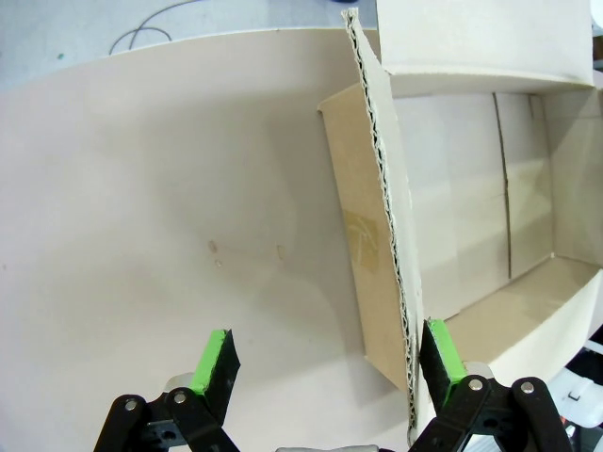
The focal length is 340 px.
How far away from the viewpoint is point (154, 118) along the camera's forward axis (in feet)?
0.789

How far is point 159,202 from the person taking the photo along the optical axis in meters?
0.252

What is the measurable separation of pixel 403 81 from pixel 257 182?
0.139 m

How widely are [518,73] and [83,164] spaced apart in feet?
1.207

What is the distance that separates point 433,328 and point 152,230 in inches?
8.50

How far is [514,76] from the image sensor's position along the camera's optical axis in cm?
23.2

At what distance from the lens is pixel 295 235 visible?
29.2 cm

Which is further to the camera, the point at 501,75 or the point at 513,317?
the point at 513,317

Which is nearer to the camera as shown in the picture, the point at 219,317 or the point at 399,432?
the point at 219,317

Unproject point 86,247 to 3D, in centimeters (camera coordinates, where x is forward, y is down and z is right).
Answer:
(23.6, 1.3, -17.2)

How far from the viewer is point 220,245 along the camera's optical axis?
0.272 metres

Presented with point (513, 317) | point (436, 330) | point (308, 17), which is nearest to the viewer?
point (436, 330)

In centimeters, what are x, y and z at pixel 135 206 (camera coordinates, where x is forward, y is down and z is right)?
(24.6, -1.9, -13.0)

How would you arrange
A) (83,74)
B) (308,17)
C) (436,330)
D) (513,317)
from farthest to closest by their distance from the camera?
1. (308,17)
2. (513,317)
3. (83,74)
4. (436,330)

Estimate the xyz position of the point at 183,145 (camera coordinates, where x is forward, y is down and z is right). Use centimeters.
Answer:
(25.1, -6.7, -9.3)

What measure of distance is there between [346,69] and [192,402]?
0.288 metres

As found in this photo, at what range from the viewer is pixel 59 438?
0.794 ft

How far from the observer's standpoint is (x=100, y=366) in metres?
0.251

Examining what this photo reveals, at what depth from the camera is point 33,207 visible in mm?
216

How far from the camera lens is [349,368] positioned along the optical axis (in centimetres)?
33.2

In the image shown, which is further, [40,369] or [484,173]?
[484,173]

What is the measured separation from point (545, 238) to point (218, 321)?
0.454 meters

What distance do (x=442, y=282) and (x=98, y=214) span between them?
0.340 metres
